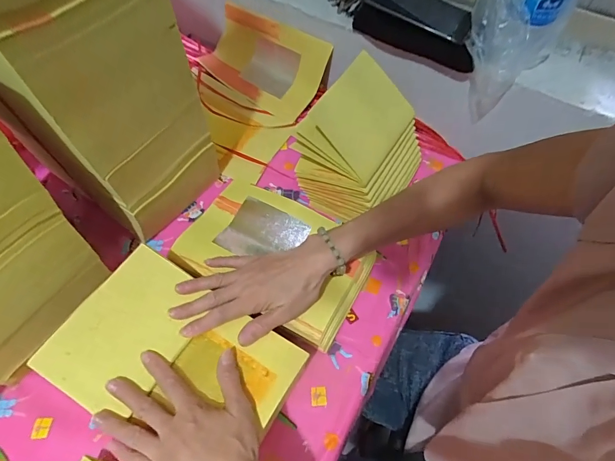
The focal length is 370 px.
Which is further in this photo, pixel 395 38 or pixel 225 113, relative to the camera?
pixel 225 113

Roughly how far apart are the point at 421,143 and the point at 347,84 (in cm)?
21.2

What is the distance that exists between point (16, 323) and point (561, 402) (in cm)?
50.1

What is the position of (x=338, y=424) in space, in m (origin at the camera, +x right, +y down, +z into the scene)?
(0.035, 0.222, 0.420)

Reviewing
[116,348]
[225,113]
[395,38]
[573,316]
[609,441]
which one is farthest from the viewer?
[225,113]

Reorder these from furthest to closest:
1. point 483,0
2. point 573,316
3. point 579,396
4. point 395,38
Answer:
point 395,38, point 483,0, point 573,316, point 579,396

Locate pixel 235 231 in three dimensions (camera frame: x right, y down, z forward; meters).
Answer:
(-0.098, 0.001, 0.498)

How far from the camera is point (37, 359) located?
365 millimetres

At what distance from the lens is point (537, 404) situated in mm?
249

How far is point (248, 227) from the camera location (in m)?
0.502

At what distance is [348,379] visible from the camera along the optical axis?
44.3cm

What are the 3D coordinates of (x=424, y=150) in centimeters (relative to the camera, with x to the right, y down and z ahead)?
(20.0, -13.7, 62.5)

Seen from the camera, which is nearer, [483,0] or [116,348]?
[116,348]

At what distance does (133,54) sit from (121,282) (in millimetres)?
245

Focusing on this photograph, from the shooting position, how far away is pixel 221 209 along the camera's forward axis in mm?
522

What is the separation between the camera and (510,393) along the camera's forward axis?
0.271 m

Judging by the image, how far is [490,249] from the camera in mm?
735

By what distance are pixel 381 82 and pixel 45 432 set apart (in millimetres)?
592

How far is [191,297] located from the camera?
416 millimetres

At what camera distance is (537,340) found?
264 mm

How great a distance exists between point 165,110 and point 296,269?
9.84 inches

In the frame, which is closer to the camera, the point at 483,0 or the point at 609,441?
the point at 609,441

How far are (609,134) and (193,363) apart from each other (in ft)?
1.398
